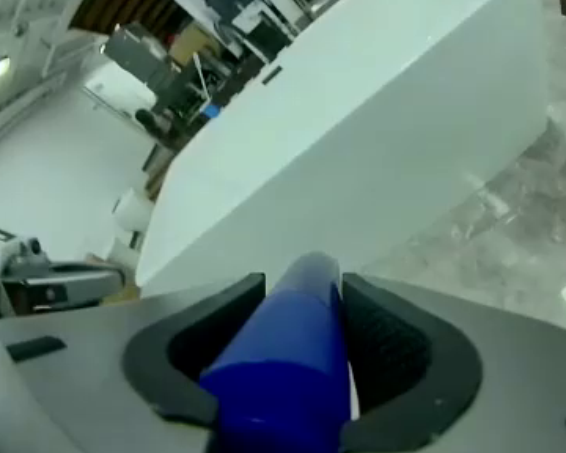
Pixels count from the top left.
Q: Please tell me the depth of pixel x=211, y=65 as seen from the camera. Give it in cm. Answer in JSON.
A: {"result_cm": 239.7}
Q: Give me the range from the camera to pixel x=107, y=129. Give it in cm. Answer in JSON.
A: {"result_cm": 344.9}
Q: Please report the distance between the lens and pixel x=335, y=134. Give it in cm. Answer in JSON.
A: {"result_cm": 40.5}
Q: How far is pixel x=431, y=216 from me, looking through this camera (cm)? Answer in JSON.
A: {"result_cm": 69.0}
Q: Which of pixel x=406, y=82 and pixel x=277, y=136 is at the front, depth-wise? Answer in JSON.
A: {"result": "pixel x=406, y=82"}
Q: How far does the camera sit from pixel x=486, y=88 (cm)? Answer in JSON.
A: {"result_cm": 35.3}
